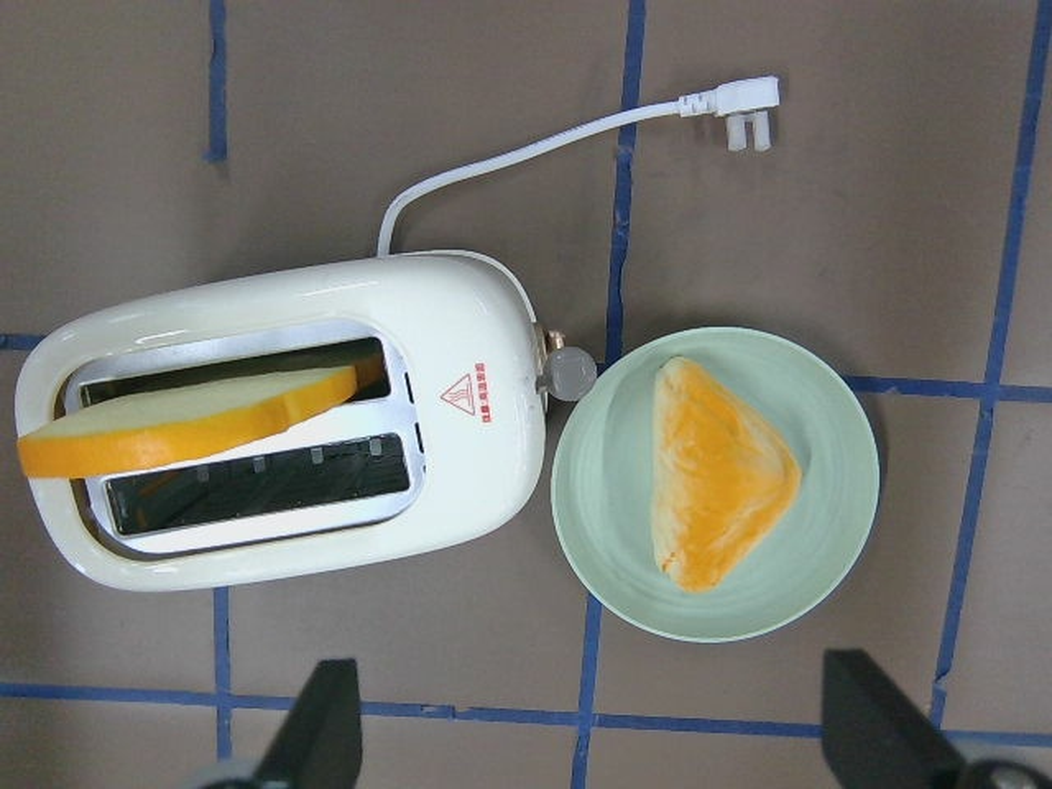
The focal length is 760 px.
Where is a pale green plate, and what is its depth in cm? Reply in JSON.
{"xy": [822, 566], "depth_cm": 48.6}
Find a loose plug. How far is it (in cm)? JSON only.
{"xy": [742, 117], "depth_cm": 43.4}
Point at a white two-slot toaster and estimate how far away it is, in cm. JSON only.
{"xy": [278, 313], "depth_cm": 31.4}
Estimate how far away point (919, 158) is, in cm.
45.5
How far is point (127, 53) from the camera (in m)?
0.448
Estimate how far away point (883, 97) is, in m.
0.450
